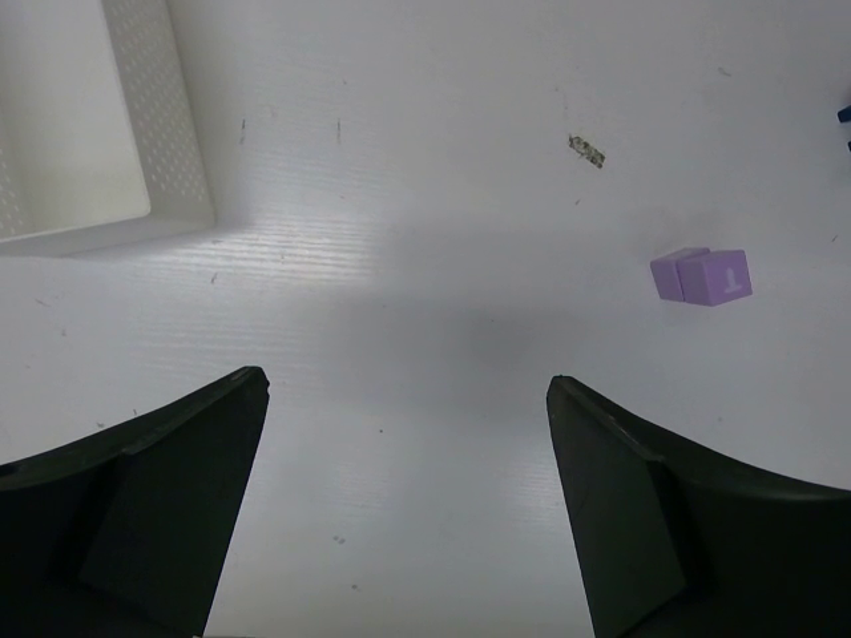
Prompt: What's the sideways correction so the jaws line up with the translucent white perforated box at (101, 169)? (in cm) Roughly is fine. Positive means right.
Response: -21

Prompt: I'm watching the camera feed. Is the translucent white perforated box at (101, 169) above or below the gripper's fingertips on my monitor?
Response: above

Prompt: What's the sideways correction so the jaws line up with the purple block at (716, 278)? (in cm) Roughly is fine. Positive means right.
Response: +19

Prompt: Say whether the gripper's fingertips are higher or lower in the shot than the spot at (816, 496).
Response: higher

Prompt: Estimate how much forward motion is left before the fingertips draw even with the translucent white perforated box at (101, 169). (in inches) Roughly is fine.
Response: 9

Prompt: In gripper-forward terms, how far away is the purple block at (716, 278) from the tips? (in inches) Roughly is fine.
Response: 6

